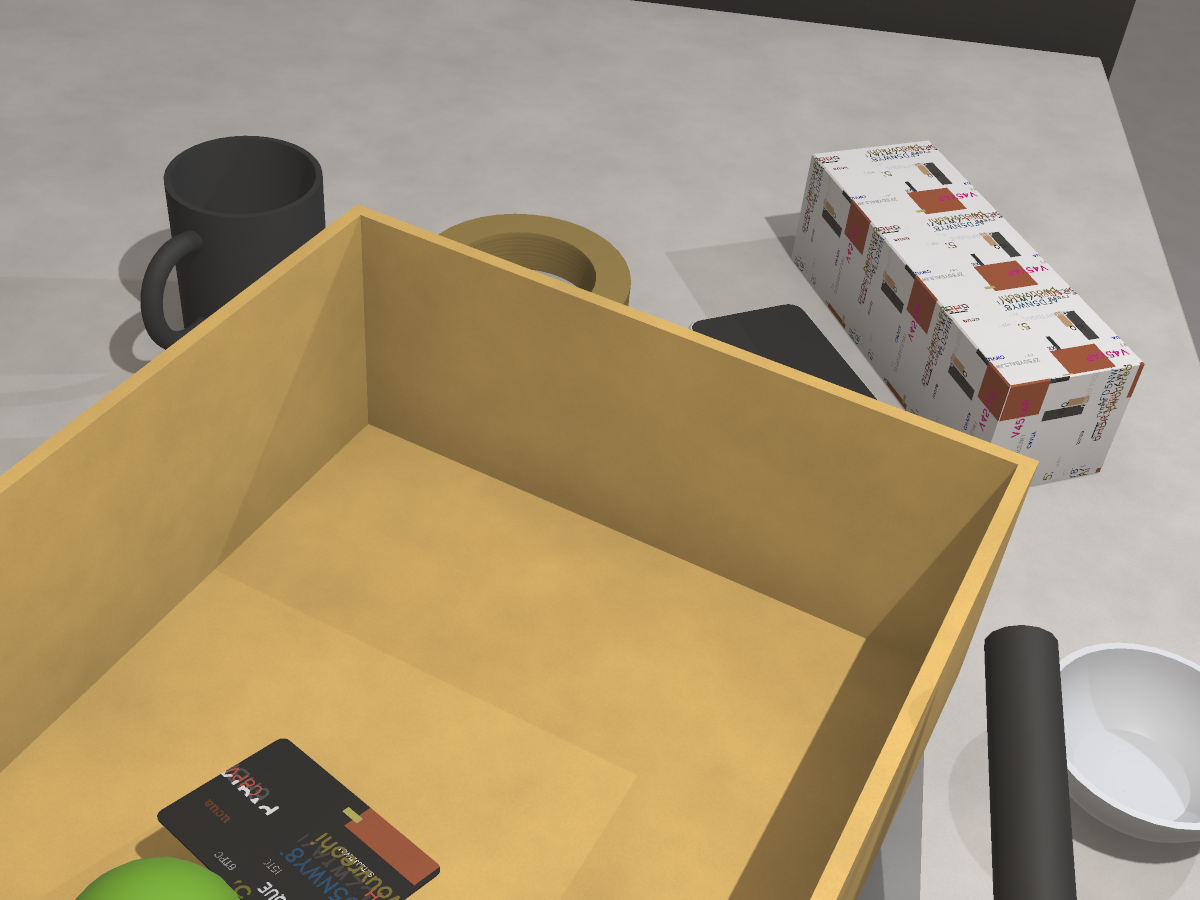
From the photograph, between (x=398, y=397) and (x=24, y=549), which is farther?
(x=398, y=397)

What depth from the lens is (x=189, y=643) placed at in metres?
0.584

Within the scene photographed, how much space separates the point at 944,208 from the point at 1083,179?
221 mm

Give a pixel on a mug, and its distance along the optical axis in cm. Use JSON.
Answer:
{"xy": [225, 239], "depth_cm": 67.0}

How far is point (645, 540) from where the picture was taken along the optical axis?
645 millimetres

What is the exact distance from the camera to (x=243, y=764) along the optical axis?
511mm

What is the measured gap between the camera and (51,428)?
26.67 inches

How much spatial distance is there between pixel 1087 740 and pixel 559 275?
0.375 meters

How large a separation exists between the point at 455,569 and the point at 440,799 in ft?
0.385

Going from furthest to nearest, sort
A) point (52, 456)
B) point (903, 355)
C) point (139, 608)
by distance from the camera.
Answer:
point (903, 355) → point (139, 608) → point (52, 456)

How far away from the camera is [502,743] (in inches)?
22.03

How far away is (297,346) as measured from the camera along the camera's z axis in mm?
608

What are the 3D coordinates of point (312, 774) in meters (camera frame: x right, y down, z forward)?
(-0.101, 0.114, 0.509)

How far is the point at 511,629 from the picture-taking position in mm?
603

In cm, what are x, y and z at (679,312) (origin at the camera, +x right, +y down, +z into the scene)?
(4.3, -7.4, 78.5)

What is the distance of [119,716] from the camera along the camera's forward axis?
55.5 centimetres

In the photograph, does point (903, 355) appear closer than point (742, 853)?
No

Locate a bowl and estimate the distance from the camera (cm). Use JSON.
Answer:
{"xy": [1134, 739], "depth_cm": 58.5}

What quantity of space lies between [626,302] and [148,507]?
29.0 cm
